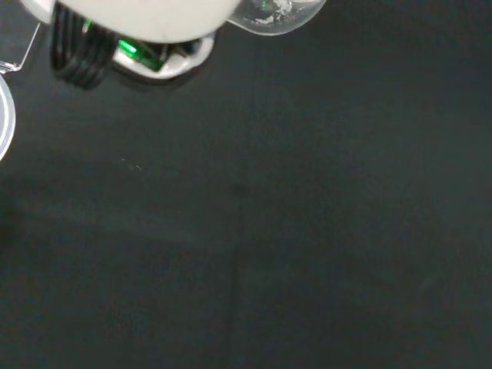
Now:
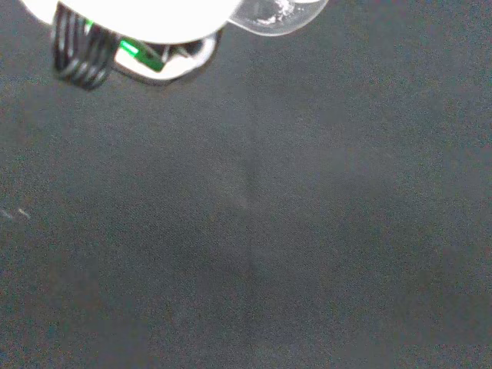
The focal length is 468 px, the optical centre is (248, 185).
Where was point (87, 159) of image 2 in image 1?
[169, 145]
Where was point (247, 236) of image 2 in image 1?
[245, 193]
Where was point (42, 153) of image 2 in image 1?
[148, 139]
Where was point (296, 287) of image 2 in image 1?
[267, 220]
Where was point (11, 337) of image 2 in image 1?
[134, 219]
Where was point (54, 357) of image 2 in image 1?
[154, 231]
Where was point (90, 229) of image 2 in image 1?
[170, 177]
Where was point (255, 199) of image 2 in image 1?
[249, 176]
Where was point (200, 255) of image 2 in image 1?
[221, 198]
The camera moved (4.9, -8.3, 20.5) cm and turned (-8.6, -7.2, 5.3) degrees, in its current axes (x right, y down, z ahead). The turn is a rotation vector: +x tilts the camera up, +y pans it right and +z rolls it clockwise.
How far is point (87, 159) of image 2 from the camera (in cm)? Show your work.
Same point in image 1: (169, 145)
Lens distortion: small
With the camera's turn undone = (169, 145) rotated by (8.6, 7.2, -5.3) degrees = (221, 79)
Shift in x = 221 - 87 = 134 px
Pixels from centre = 221 - 248 = -27 px
Depth = (focal length * move right - pixels from centre * move ahead) / shift = (468 * 4.9 - (-27) * 20.5) / 134 = (2293.2 - (-553.5)) / 134 = 2846.7 / 134 = 21.2 cm
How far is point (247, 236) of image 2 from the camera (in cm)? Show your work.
Same point in image 1: (245, 193)
Lens distortion: small
With the camera's turn undone = (245, 193) rotated by (8.6, 7.2, -5.3) degrees = (302, 120)
Shift in y = 120 - 236 = -116 px
Pixels from centre = 120 - 185 = -65 px
Depth = (focal length * move down - pixels from centre * move ahead) / shift = (468 * (-8.3) - (-65) * 20.5) / (-116) = (-3884.4 - (-1332.5)) / (-116) = -2551.9 / (-116) = 22.0 cm
